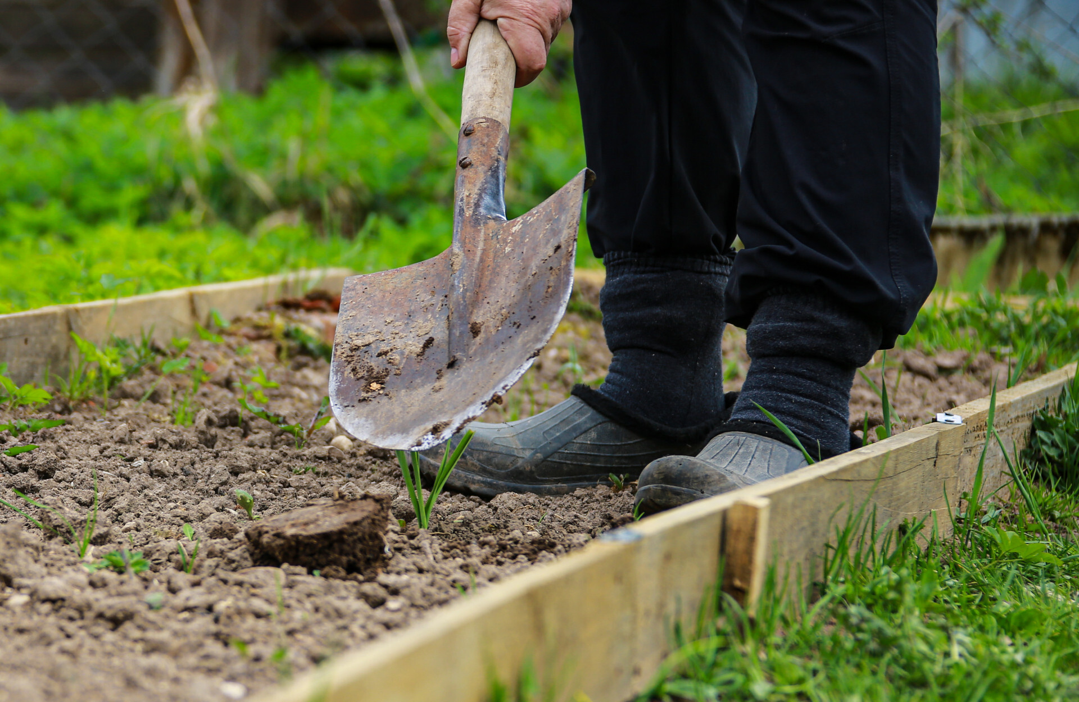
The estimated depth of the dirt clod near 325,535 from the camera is 35.6in.
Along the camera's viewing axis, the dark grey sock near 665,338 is 47.9in out.
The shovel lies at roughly 42.5in from the camera.
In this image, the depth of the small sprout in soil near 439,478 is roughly 41.1in.
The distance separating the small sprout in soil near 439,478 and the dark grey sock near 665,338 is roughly 11.3in.
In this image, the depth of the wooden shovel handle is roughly 43.8in.
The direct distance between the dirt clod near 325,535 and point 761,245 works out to 16.3in.
